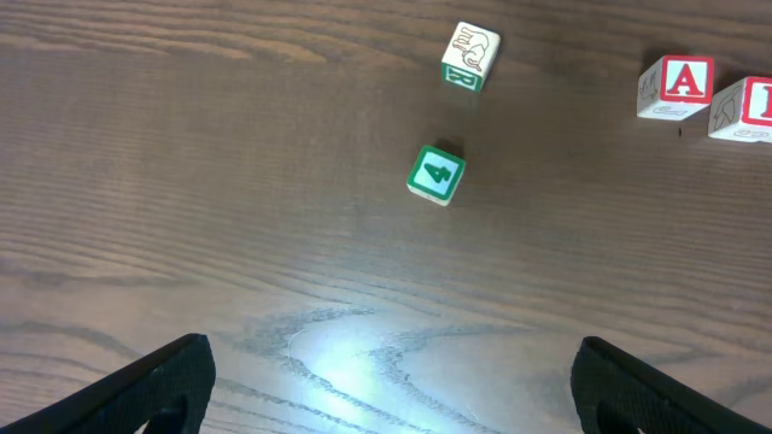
how much distance between gripper fingers and the green block at pixel (456, 76)
Use inches. Digits only. -> 8.9
Looking at the image, how far left or right of the fingertips is the green-marked cube at pixel (438, 169)? Use inches. -> right by 1.3
Give the along-axis distance from the fingertip plane to the green-marked cube at pixel (438, 169). Use inches. Digits only. -> 6.7
